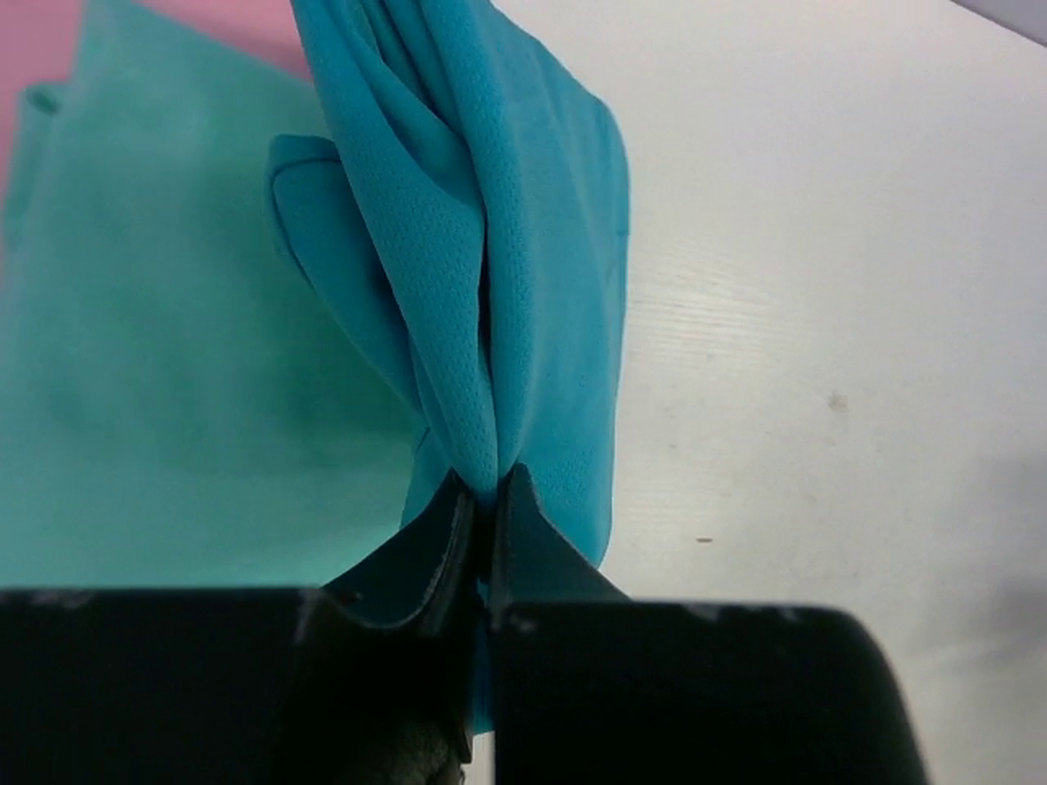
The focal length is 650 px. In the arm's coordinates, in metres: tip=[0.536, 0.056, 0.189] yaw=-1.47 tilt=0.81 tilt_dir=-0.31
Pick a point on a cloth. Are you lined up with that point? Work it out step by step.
Cloth: pixel (202, 434)
Where the gripper would land if it went straight down: (387, 392)
Offset right in the image ≈ -0.074 m
Offset up in the image ≈ -0.012 m
Image right, in the arm's axes = (cos(yaw), sin(yaw)) = (cos(-1.47), sin(-1.47)) = (0.101, -0.995)
Image up, in the arm's axes = (-sin(yaw), cos(yaw)) = (0.995, 0.101)
Move = offset right × image right + offset up × image up = -0.074 × (0.101, -0.995) + (-0.012) × (0.995, 0.101) = (-0.019, 0.072) m
Goal = tip + move = (0.536, 0.056) + (-0.019, 0.072) = (0.517, 0.128) m
Length of the move = √((-0.019)² + 0.072²) = 0.074 m
Lined up (within 0.02 m)? 0.074 ≥ 0.02, so no
